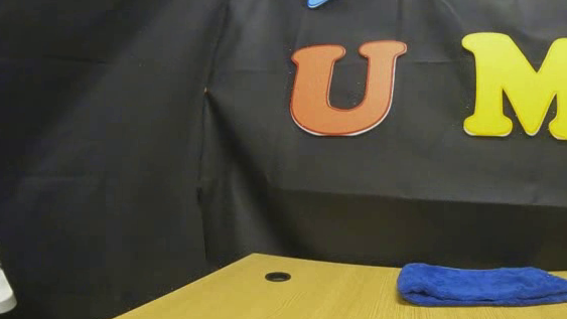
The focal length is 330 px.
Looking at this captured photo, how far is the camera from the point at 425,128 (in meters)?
0.653

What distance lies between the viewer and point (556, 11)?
1.663 feet

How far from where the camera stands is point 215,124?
0.934 metres

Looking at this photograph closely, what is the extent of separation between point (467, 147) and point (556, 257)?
34.4 centimetres

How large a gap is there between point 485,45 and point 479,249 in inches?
21.07

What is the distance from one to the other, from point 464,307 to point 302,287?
11.78 inches

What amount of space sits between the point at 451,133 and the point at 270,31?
0.622 metres

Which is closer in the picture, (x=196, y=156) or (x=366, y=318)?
(x=366, y=318)

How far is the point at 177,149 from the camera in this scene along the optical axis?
2.896 feet

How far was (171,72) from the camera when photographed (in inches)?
34.34

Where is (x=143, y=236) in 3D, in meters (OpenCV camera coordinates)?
(-0.389, 0.211, 0.788)

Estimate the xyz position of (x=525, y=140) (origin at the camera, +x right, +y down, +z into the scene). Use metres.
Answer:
(0.493, -0.065, 0.533)

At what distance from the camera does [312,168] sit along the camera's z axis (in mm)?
771

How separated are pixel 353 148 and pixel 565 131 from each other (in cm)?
48.5

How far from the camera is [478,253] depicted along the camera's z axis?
1.808 ft

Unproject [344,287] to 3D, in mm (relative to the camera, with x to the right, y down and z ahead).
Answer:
(106, 271, 550)

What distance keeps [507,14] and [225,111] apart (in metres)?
0.801

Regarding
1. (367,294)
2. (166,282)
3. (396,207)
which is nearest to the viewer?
(367,294)

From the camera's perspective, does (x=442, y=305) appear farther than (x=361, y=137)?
No

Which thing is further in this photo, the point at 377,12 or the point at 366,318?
the point at 377,12

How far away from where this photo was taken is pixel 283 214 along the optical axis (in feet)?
2.620

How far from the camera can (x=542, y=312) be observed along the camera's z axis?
1.059 ft

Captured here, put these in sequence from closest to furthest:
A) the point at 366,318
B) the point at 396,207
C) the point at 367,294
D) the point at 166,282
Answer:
1. the point at 366,318
2. the point at 367,294
3. the point at 396,207
4. the point at 166,282
